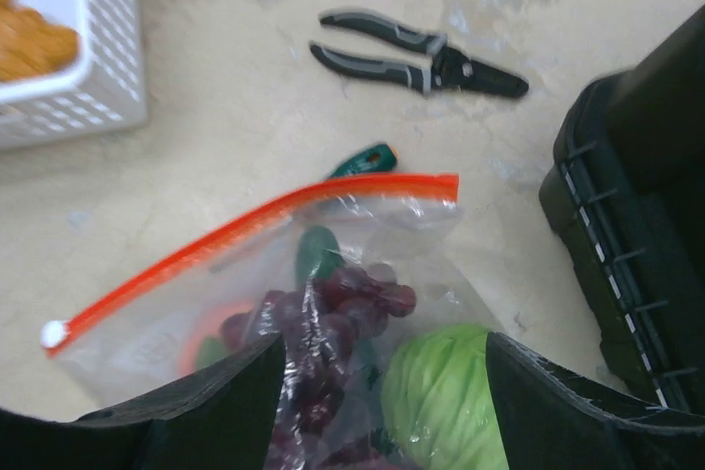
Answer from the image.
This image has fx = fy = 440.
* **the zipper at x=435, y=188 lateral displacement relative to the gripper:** Right: 2.5 cm.
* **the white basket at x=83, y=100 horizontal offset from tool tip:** Left: 20.3 cm.
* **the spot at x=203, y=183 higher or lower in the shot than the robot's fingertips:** Higher.
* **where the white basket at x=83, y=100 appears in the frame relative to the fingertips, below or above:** Above.
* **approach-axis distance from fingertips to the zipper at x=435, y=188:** 9.1 cm.
